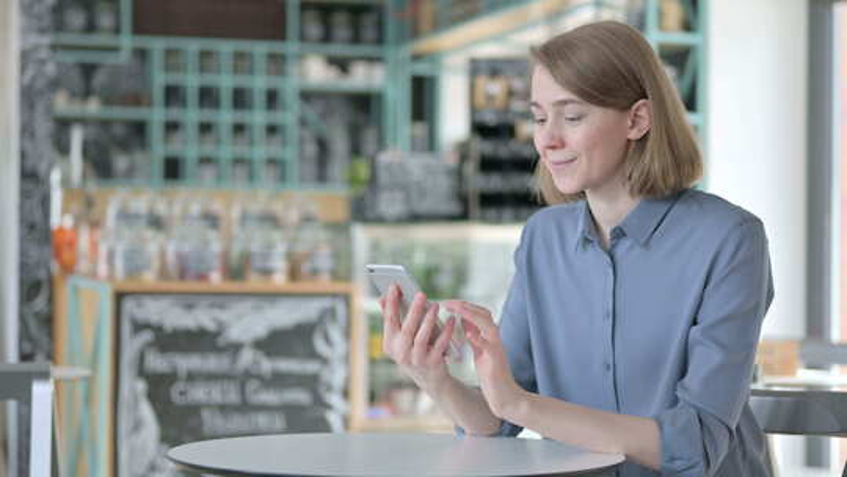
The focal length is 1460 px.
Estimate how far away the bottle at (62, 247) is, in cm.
684.8
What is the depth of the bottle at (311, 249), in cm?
626.2
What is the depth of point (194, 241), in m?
6.105
